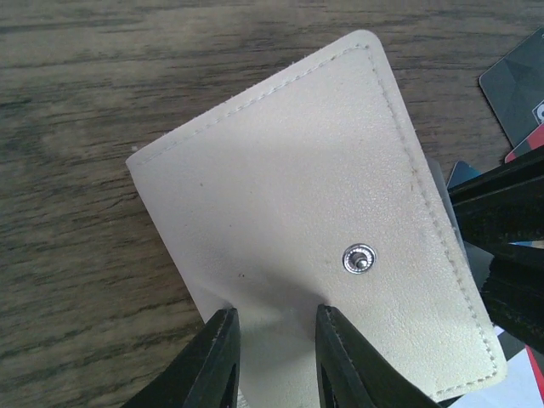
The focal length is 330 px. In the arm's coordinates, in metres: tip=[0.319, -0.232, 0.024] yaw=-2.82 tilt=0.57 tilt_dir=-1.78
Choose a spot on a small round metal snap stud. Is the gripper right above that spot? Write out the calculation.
Small round metal snap stud: pixel (359, 259)
Going straight down, the gripper lands at: (277, 328)
Offset right in the image ~ 0.019 m
Offset up in the image ~ 0.020 m
Image right, in the arm's axes = (cos(yaw), sin(yaw)) = (cos(-2.82), sin(-2.82)) = (-0.949, -0.316)
Image up, in the arm's axes = (-sin(yaw), cos(yaw)) = (0.316, -0.949)
Move = offset right * image right + offset up * image up = 0.019 * (-0.949, -0.316) + 0.020 * (0.316, -0.949) = (-0.012, -0.025) m
Goal = tip + move = (0.319, -0.232) + (-0.012, -0.025) = (0.307, -0.257) m
Distance to move = sqrt((-0.012)**2 + (-0.025)**2) = 0.028 m
Lined up (within 0.02 m)? 0.028 >= 0.02, so no
